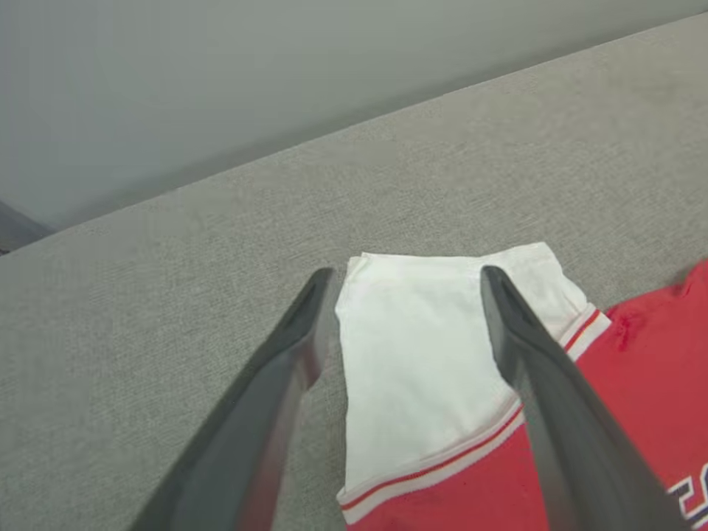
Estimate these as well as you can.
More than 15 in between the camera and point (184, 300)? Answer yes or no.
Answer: No.
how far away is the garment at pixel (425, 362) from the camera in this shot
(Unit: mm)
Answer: About 187 mm.
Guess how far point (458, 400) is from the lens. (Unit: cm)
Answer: About 17.8 cm.
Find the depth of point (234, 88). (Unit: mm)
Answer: About 396 mm.
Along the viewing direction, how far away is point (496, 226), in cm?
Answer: About 21.4 cm.
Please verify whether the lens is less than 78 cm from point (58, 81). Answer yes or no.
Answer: Yes.
